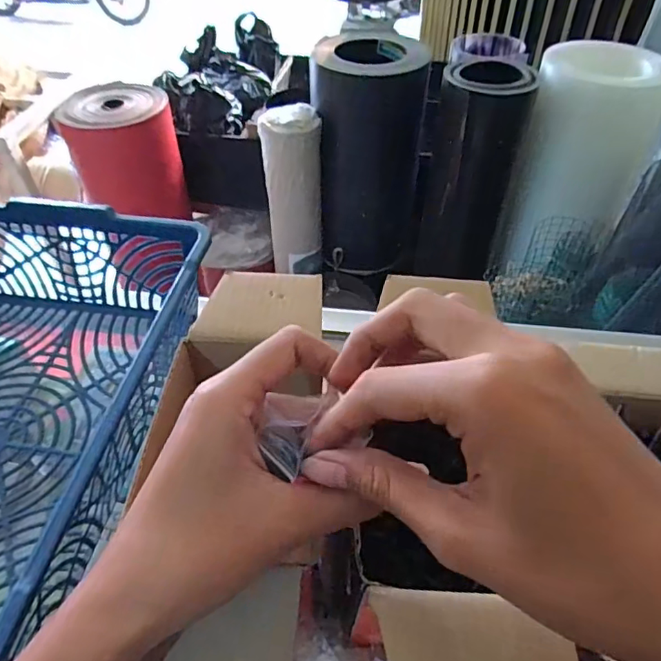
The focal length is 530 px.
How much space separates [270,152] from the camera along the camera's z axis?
108.4cm

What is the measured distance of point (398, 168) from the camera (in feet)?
3.795

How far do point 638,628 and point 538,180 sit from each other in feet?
3.725

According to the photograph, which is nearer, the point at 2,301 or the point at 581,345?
the point at 581,345

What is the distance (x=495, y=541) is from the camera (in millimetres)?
136

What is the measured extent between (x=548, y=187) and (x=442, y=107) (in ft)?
0.934

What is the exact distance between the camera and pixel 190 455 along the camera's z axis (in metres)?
0.178

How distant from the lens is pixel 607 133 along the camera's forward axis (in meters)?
1.026

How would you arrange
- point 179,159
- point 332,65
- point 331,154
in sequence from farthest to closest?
point 179,159, point 331,154, point 332,65

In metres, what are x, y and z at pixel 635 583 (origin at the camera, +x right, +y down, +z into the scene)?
(0.068, 0.056, 0.119)

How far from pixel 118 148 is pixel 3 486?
3.728 feet

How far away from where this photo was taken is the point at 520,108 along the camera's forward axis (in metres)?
0.997

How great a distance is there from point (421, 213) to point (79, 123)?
0.817 metres

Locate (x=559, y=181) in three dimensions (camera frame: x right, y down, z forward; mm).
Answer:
(472, -306, 1097)

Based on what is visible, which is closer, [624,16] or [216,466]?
[216,466]

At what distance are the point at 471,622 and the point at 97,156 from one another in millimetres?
1346

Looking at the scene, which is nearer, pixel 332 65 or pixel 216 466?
pixel 216 466

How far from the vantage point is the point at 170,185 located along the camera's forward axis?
138.9 centimetres

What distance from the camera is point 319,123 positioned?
1.071 metres

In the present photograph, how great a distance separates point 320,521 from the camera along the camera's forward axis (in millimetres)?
179

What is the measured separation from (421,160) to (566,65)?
329 millimetres

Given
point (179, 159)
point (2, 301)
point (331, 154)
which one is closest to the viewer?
point (2, 301)

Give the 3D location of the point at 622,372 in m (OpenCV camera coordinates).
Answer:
(0.148, 0.021, 0.270)
